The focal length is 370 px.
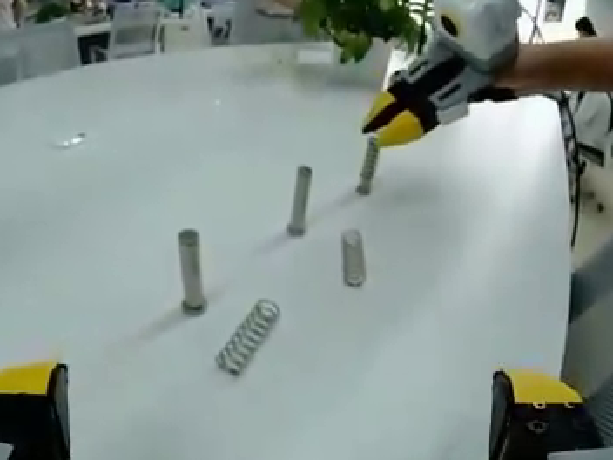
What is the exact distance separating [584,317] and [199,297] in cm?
34.8

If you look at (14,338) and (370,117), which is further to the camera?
(370,117)

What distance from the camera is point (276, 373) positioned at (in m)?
0.194

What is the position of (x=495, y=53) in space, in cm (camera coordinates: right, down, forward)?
(16.8, -15.0, 26.5)

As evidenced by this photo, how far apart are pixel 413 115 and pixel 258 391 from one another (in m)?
0.266

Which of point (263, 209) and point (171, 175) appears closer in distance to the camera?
point (263, 209)

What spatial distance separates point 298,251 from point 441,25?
0.244 metres

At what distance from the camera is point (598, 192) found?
2736mm

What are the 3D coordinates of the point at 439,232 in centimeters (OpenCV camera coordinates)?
(12.6, 0.4, 33.3)

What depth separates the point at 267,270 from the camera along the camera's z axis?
0.869 feet

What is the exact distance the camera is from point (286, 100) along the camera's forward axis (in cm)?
65.3

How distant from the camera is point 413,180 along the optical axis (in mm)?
422

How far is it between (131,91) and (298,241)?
1.813 feet

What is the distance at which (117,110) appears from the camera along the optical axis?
532 millimetres

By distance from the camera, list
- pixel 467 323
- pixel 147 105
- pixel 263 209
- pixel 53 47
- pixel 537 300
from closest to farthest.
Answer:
pixel 467 323
pixel 537 300
pixel 263 209
pixel 147 105
pixel 53 47

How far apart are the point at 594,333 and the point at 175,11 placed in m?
4.183

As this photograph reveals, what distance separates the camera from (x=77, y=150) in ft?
1.294

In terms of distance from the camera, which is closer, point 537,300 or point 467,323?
point 467,323

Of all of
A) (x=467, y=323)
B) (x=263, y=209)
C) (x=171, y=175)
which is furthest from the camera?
(x=171, y=175)

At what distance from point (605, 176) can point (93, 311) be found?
4.623 m

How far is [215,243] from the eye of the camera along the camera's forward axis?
284 mm

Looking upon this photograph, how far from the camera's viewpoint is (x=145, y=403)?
164 mm

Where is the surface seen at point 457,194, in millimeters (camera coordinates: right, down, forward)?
(177, -40, 407)
